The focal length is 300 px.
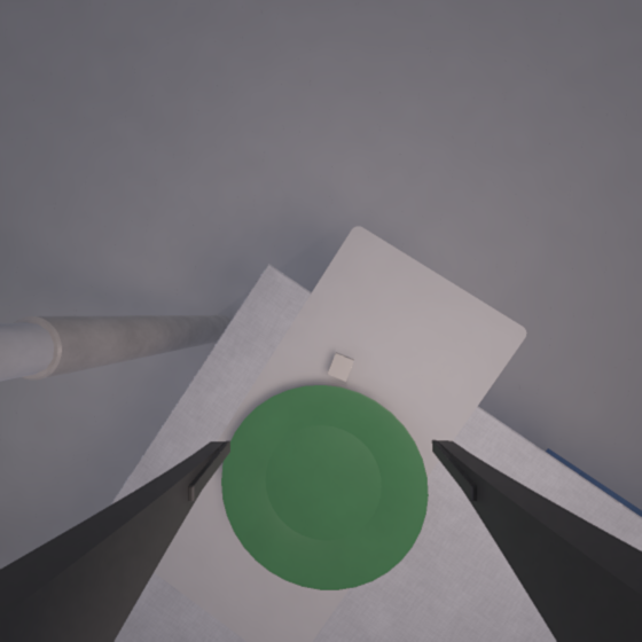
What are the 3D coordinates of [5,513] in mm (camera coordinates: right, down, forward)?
(-1189, 723, 1136)

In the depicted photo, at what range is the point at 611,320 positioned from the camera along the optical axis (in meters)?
0.933

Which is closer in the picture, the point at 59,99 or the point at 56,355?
the point at 56,355

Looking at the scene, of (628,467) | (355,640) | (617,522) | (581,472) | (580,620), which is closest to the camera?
(580,620)

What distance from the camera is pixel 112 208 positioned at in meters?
1.071

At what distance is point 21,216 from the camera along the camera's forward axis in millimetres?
1103

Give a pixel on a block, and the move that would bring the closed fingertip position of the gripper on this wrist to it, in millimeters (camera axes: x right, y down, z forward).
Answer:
[341,366], offset (22, 6, 262)

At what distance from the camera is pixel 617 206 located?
36.40 inches

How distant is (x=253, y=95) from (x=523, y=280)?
107.1 centimetres

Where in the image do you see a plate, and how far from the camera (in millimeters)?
(325, 487), 402 millimeters

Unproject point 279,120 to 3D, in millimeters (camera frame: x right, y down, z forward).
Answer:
(-140, -670, 1011)

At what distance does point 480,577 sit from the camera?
39.1 centimetres

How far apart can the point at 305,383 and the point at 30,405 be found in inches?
50.86

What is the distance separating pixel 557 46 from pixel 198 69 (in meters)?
1.150

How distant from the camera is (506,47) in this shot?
3.092ft

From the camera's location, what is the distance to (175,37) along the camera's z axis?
103.6 centimetres

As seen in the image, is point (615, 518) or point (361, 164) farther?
point (361, 164)

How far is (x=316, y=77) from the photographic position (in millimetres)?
996

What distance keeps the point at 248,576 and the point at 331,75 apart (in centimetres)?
130.2
